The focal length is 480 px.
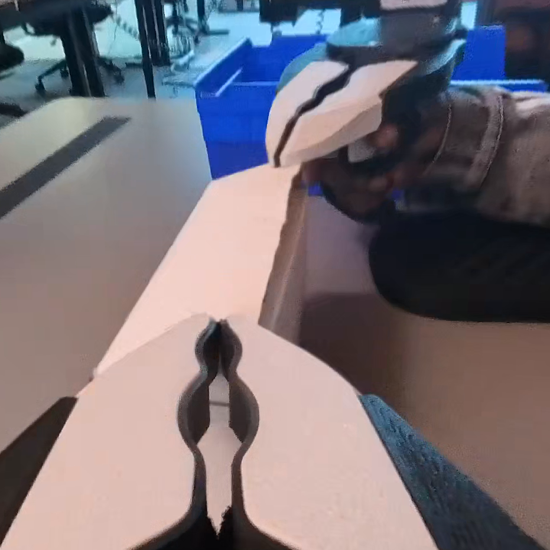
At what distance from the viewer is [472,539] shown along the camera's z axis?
66mm

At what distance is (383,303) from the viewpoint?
1.143 ft

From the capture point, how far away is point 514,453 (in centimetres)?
24.2

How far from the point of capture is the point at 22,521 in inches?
2.40

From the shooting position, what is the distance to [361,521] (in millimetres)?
67

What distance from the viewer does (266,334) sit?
0.376ft

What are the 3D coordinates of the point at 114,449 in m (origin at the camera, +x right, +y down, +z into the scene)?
(-0.028, 0.031, 0.076)

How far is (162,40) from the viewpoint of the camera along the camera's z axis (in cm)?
420.2

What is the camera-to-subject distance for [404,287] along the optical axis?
34.1cm

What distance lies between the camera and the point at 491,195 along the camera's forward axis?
364 mm

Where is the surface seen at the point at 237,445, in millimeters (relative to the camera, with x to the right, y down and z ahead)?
(-20, 89, 230)
